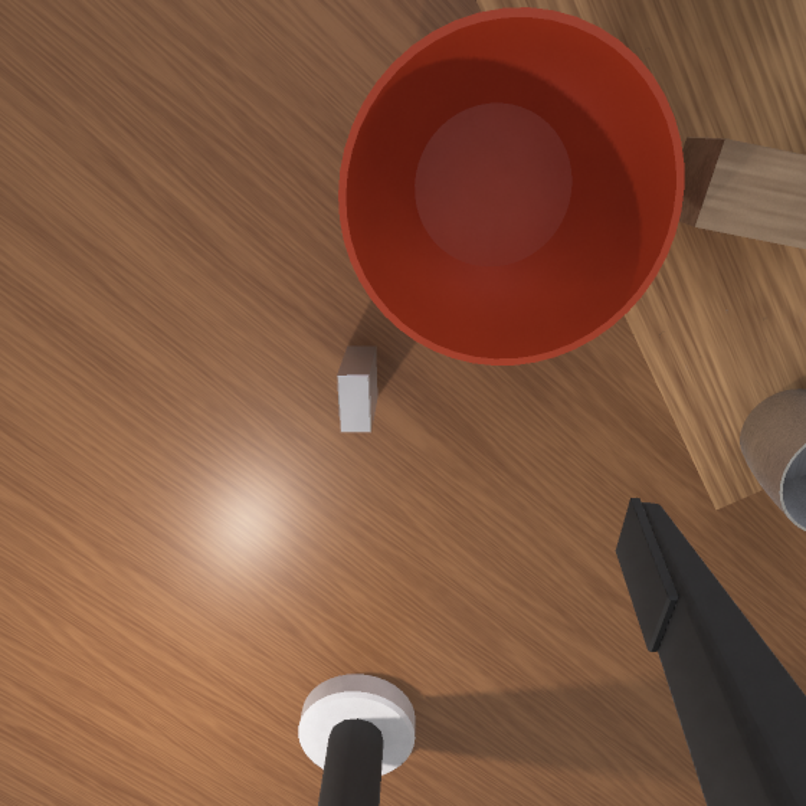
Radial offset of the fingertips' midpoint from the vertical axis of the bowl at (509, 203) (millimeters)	65
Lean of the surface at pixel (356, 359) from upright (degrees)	0
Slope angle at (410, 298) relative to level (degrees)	75
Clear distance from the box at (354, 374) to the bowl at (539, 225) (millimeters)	40
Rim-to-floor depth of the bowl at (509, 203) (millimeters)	81
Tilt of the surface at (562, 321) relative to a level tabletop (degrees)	80
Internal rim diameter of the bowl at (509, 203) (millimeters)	149
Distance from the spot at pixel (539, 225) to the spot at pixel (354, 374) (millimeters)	137
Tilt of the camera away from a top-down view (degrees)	22
